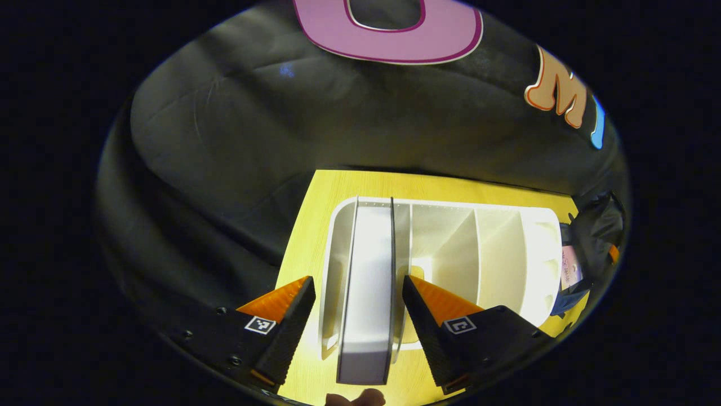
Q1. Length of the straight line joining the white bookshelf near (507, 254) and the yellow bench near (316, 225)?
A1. 14.6in

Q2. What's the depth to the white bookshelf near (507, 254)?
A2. 7.4in

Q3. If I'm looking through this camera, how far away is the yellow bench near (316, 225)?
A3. 15.2in

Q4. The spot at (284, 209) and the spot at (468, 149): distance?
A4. 19.7in

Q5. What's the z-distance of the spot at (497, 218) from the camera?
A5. 7.7in

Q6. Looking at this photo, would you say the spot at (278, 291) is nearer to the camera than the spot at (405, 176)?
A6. yes

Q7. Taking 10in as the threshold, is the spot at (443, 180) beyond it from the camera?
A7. yes

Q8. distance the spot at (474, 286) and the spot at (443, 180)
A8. 13.8in

